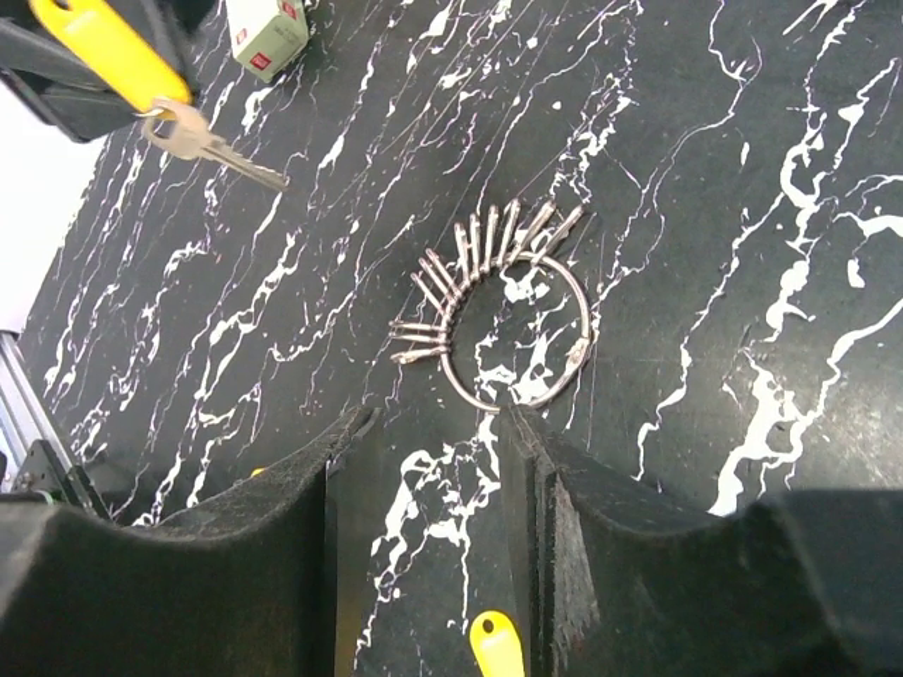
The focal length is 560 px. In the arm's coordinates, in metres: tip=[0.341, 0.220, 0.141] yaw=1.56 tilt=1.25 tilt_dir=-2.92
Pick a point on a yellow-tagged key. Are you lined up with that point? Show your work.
Yellow-tagged key: at (89, 27)
Going straight down, the gripper lands at: (587, 448)
Error right in the image ≈ -0.078 m
Error up in the image ≈ 0.115 m
Image right, in the arm's axes = (cos(yaw), sin(yaw)) = (cos(1.56), sin(1.56)) = (0.011, 1.000)
Image up, in the arm's axes = (-sin(yaw), cos(yaw)) = (-1.000, 0.011)
Move = error right × image right + error up × image up = -0.078 × (0.011, 1.000) + 0.115 × (-1.000, 0.011) = (-0.116, -0.077) m
Target = tip + move = (0.341, 0.220) + (-0.116, -0.077) = (0.225, 0.143) m
Length of the move = √((-0.116)² + (-0.077)²) = 0.139 m
Lined up (within 0.02 m)? 0.139 ≥ 0.02, so no
